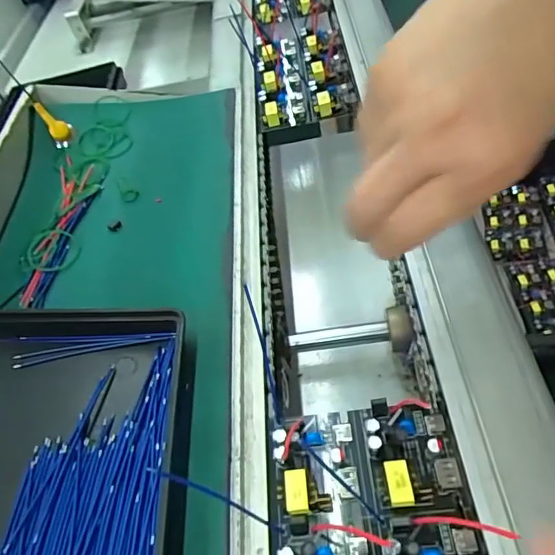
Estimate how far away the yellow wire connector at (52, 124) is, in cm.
42.3
